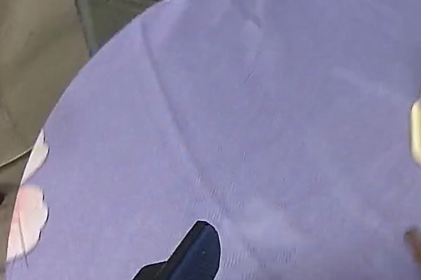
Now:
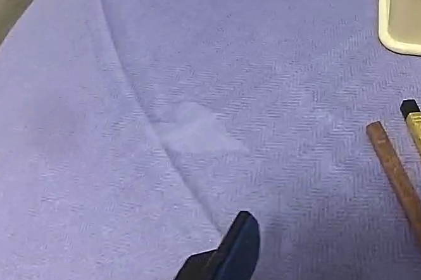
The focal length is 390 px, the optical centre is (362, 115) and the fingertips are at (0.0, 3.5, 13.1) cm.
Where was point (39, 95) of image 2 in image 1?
[103, 171]
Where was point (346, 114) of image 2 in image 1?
[388, 219]
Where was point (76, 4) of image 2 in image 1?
[131, 84]
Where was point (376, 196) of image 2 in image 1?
out of view
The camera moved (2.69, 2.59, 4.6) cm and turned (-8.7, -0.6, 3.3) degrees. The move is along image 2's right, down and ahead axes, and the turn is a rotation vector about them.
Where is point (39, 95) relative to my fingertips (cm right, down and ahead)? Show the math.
In image 1: (103, 171)
Lens distortion: too large to triangulate
Depth ≈ 16.9 cm
Right of the camera ≈ -18.8 cm
Down from the camera ≈ -1.2 cm
From the fingertips = (right, down, depth) − fingertips = (-18.8, -1.2, 16.9) − (0.0, 3.5, 13.1) = (-18.8, -4.7, 3.8) cm
Between the fingers? no
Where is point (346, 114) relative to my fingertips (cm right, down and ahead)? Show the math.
In image 1: (388, 219)
Lens distortion: small
With the camera's turn undone = (388, 219) rotated by (8.7, 0.6, -3.3) degrees = (395, 156)
Disparity in x = 395 − 346 = 49 px
Pixels from centre = 395 − 362 = 33 px
Depth = (focal length × move right − pixels from centre × move ahead) ÷ disparity = (390 × 2.69 − 33 × 4.6) ÷ 49 = (1049.1 − 151.8) ÷ 49 = 897.3 ÷ 49 = 18.3 cm
Right of the camera = (x − centre x) × depth ÷ focal length = (346 − 362) × 18.3 ÷ 390 = -0.8 cm
Down from the camera = (y − centre y) × depth ÷ focal length = (114 − 115) × 18.3 ÷ 390 = 0.0 cm
From the fingertips = (right, down, depth) − fingertips = (-0.8, 0.0, 18.3) − (0.0, 3.5, 13.1) = (-0.8, -3.5, 5.2) cm
Between the fingers? no
